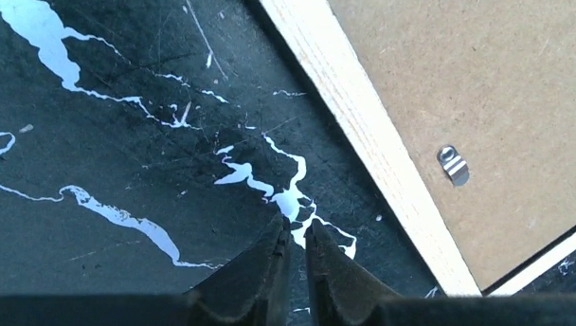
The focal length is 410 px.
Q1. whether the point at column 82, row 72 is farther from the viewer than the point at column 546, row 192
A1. No.

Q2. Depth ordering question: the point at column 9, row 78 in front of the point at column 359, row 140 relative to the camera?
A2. Yes.

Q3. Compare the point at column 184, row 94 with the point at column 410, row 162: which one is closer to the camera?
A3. point at column 184, row 94

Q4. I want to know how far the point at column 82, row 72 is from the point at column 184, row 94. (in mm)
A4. 27

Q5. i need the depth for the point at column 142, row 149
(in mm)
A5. 129

